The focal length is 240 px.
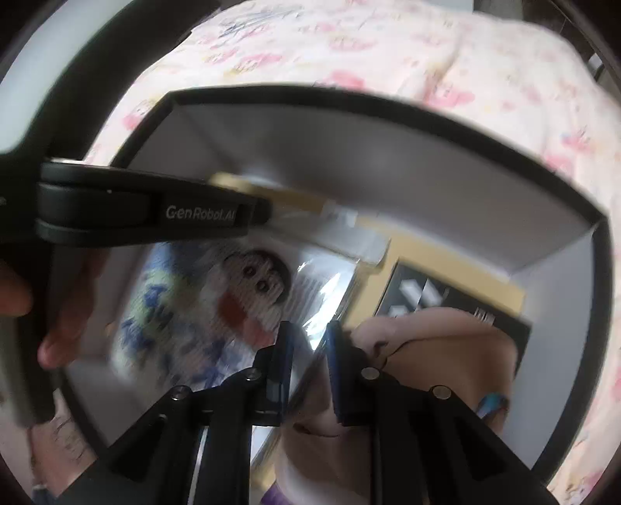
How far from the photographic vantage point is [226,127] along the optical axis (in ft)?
0.49

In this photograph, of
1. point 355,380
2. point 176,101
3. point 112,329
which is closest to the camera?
point 355,380

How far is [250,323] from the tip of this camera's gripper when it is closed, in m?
0.04

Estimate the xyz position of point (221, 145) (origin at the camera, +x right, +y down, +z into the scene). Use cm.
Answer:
(-7.4, -10.2, 17.7)

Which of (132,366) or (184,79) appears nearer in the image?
(132,366)

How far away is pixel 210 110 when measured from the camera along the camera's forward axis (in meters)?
0.14

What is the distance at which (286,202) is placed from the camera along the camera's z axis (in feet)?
0.55

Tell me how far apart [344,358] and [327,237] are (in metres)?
0.08

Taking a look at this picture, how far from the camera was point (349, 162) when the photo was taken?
13.5 cm

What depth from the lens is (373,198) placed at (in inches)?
6.07

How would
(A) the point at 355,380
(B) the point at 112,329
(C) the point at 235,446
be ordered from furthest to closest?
(B) the point at 112,329
(A) the point at 355,380
(C) the point at 235,446

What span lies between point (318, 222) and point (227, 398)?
0.390ft

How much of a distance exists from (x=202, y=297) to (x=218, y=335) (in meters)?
0.03

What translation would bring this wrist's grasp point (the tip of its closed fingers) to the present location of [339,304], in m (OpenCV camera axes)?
(0.016, -0.015, 0.000)

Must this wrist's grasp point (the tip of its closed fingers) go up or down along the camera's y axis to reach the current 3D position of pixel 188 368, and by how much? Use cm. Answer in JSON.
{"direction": "down", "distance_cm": 3.5}

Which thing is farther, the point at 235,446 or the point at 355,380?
the point at 355,380

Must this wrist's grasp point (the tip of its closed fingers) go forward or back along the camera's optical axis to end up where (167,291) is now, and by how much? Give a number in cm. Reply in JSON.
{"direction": "forward", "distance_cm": 2.9}

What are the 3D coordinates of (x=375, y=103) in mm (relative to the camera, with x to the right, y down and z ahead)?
(31, -73, 87)

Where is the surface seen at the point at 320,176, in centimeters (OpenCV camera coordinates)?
(0.9, -6.3, 16.2)

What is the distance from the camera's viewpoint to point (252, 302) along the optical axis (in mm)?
141

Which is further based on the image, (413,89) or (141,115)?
(141,115)

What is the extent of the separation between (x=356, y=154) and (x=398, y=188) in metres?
0.03

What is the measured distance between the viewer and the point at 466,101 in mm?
187

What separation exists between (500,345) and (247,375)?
134 millimetres

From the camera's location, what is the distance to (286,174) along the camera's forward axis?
0.18 metres

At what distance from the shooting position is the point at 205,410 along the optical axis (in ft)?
0.20

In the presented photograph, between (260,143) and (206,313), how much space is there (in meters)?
0.12
